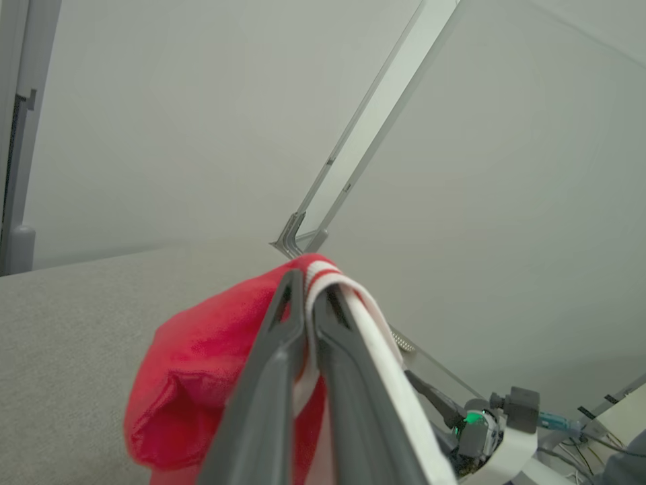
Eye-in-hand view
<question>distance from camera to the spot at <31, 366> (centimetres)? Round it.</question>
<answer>approximately 26 cm</answer>
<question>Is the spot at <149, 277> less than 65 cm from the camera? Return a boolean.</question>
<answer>true</answer>
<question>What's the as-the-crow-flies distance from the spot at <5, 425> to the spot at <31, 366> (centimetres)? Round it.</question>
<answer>approximately 5 cm</answer>
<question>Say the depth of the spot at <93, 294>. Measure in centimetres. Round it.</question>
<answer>approximately 36 cm</answer>
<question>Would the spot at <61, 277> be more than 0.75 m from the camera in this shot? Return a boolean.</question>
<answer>false</answer>
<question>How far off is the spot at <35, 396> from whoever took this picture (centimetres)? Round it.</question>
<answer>approximately 25 cm</answer>
